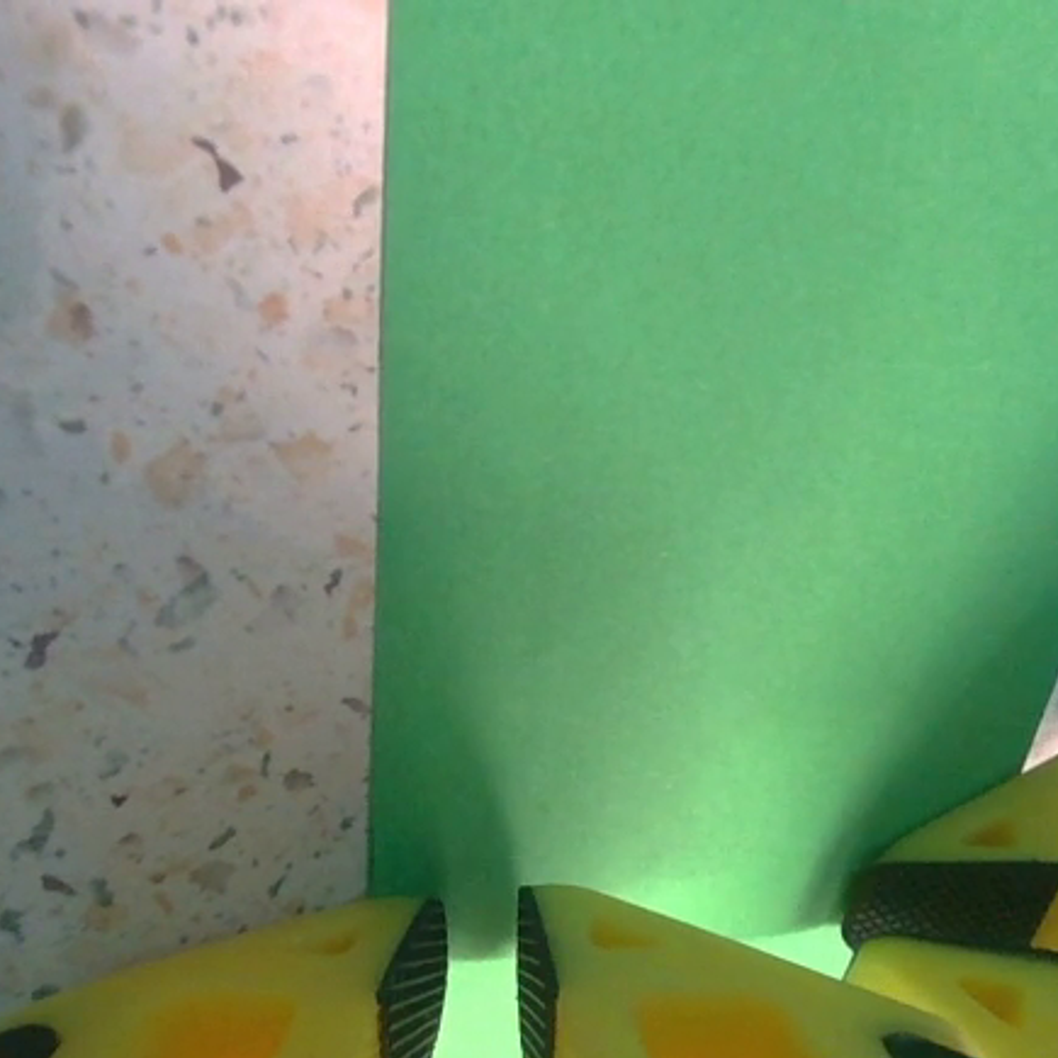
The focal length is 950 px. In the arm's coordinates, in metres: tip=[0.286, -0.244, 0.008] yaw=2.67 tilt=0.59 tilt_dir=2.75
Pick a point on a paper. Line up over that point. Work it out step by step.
Paper: pixel (745, 463)
Spot straight below the gripper: (465, 930)
Error right in the image ≈ 0.029 m
Error up in the image ≈ 0.044 m
Image right, in the arm's axes = (cos(yaw), sin(yaw)) = (cos(2.67), sin(2.67)) = (-0.891, 0.454)
Image up, in the arm's axes = (-sin(yaw), cos(yaw)) = (-0.454, -0.891)
Move = error right × image right + error up × image up = 0.029 × (-0.891, 0.454) + 0.044 × (-0.454, -0.891) = (-0.046, -0.026) m
Goal = tip + move = (0.286, -0.244) + (-0.046, -0.026) = (0.240, -0.270) m
Distance to move = √((-0.046)² + (-0.026)²) = 0.053 m
Lined up already (within 0.02 m)? 0.053 ≥ 0.02, so no
